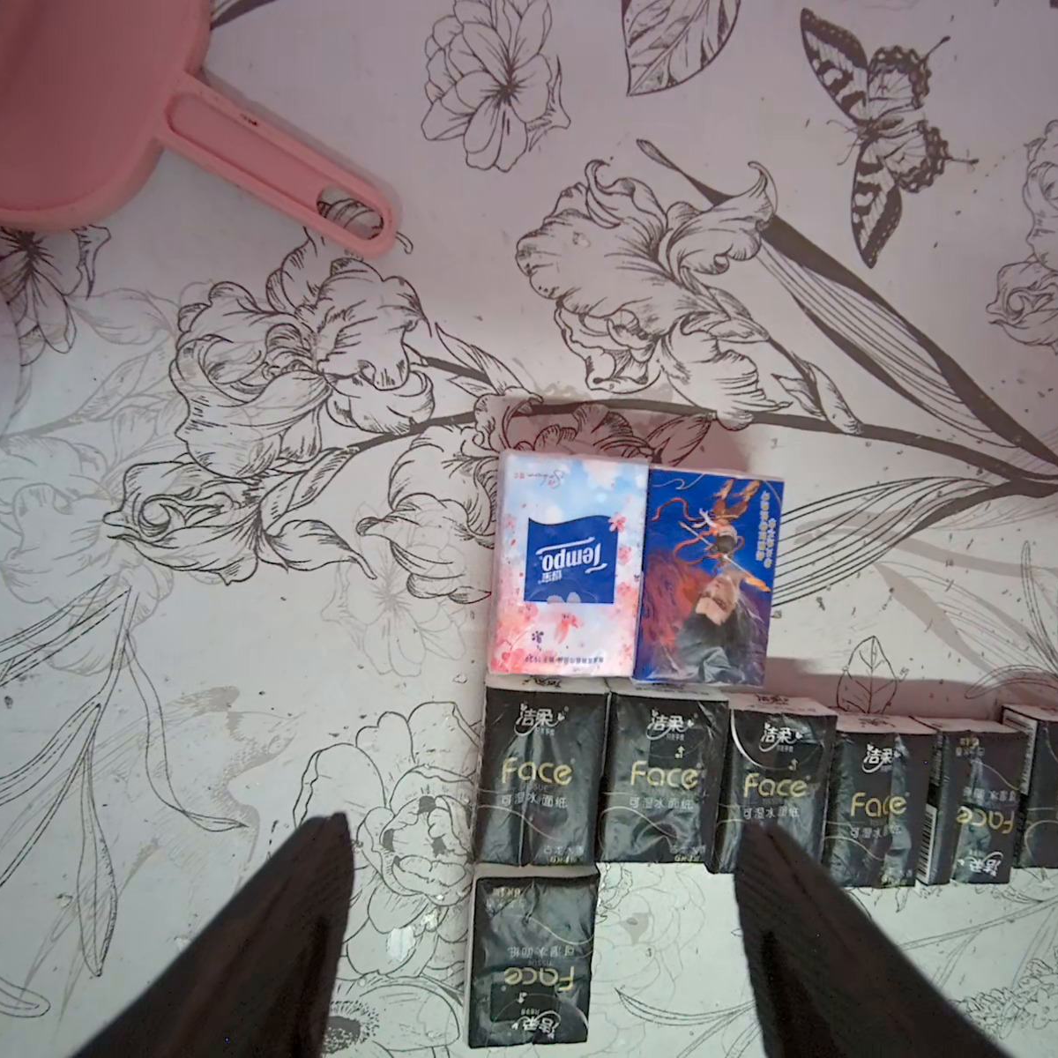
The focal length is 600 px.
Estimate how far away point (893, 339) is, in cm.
25.5
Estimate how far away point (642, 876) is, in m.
0.254
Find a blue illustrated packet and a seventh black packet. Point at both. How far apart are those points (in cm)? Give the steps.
Blue illustrated packet: at (710, 579), depth: about 21.9 cm
Seventh black packet: at (529, 954), depth: about 22.5 cm
Gap in the image plane: about 14.9 cm
Depth gap = 22.5 - 21.9 = 0.6 cm
Straight-line distance = sqrt(gap in the image plane^2 + depth gap^2) = sqrt(14.9^2 + 0.6^2) = 14.9 cm
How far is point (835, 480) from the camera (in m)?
0.255
